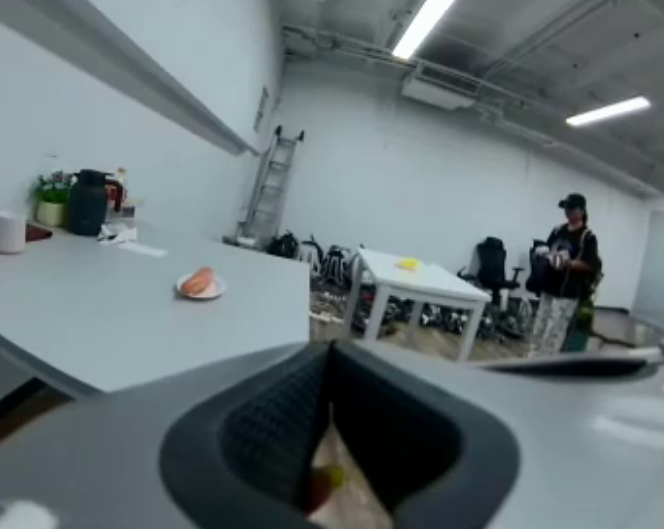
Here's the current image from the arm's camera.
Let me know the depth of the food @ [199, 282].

That's 69 cm.

